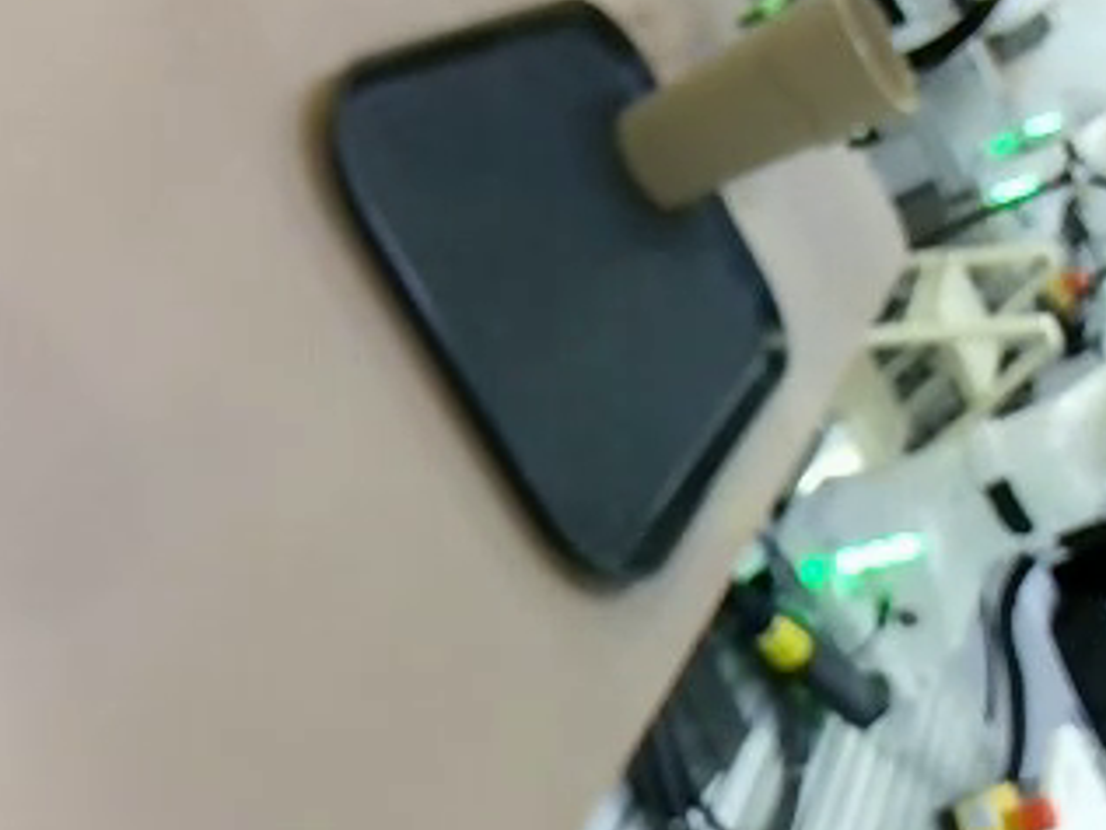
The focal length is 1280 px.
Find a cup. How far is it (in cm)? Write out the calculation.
Position in the image: (820, 71)
Edge pixels: (628, 166), (888, 36)
Size in pixels = sqrt((888 - 628)^2 + (166 - 36)^2) = 291 px
Real size ≈ 16.7 cm
Depth = focal length * real size / size in pixels = 1280 * 16.7 / 291 = 73.5 cm
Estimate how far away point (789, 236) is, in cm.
92.0
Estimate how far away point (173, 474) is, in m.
0.383
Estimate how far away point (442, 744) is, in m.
0.443
